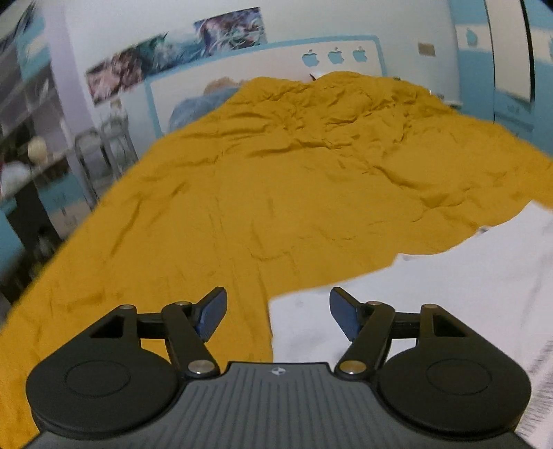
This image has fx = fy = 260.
Relative to the camera, the surface at column 127, row 368 sits at a depth of 52 mm.
In camera coordinates, the surface at column 351, row 106 has a depth of 964 mm.
As for the surface at column 437, row 63 and the surface at column 234, row 20, the farther away is the surface at column 437, row 63.
